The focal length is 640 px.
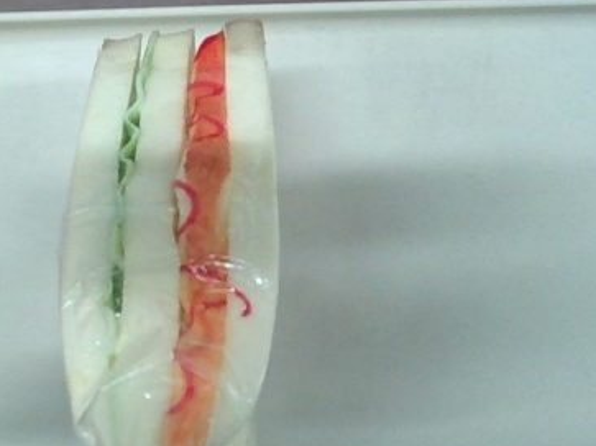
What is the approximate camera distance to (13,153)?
241mm

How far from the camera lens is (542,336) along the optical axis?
0.950 ft

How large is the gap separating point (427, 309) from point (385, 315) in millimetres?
18

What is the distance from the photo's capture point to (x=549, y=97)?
26.8 centimetres

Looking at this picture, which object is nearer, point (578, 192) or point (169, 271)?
point (169, 271)

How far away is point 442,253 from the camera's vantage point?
0.275 m

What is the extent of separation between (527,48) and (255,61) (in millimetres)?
142

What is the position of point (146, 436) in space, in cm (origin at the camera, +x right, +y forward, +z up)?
(-3.0, 12.2, -4.2)

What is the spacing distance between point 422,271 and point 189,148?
6.03 inches

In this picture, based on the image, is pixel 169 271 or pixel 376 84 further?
pixel 376 84

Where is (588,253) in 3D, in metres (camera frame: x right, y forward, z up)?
(0.120, 0.284, -0.013)

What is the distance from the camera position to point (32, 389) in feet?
0.858

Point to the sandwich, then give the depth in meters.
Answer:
[171,279], 0.133 meters

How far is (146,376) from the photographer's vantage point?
124 mm

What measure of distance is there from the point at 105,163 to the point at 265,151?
1.49 inches

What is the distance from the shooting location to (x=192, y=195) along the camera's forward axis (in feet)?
0.465

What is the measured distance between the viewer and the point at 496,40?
0.260 m

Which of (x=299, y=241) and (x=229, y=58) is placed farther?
(x=299, y=241)
